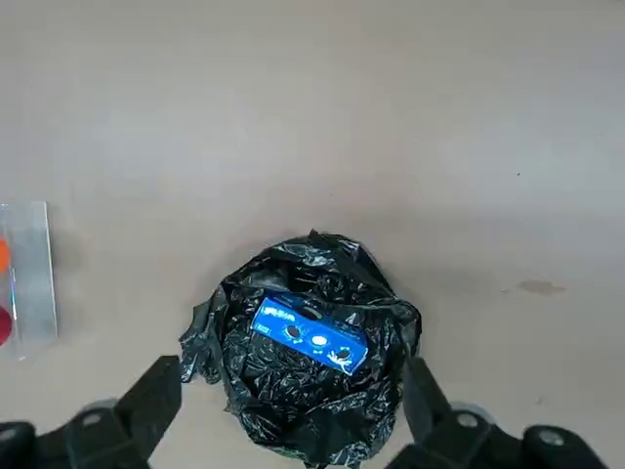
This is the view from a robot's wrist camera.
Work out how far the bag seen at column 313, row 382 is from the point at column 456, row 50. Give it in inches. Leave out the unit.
22.5

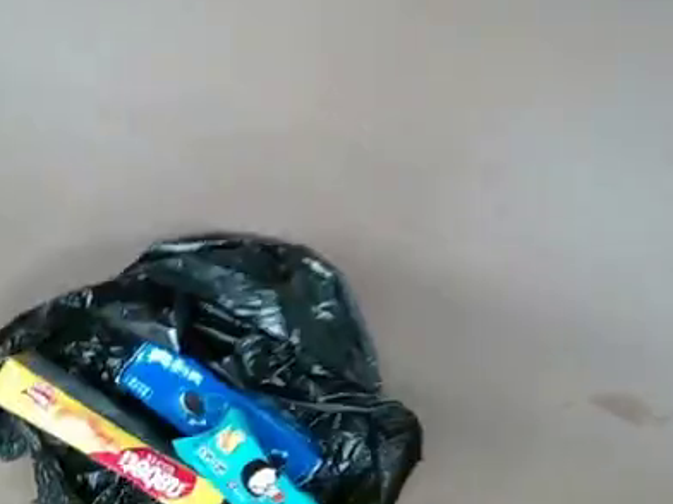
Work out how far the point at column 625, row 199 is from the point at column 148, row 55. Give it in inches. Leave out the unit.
16.8

